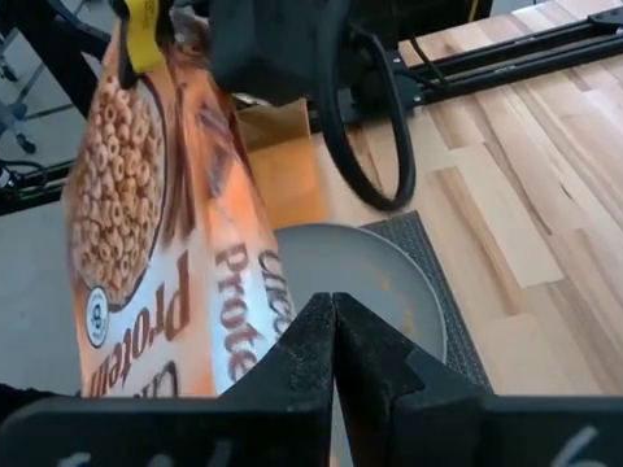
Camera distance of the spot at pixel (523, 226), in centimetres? 44.5 centimetres or so.
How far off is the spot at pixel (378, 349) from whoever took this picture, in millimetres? That's 73 millimetres.
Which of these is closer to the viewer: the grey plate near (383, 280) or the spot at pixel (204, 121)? The spot at pixel (204, 121) is closer to the camera.
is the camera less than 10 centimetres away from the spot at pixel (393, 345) Yes.
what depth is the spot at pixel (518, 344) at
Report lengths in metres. The camera is 0.371 metres from the spot at pixel (518, 344).
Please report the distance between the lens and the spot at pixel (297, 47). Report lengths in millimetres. Close to 177 millimetres.
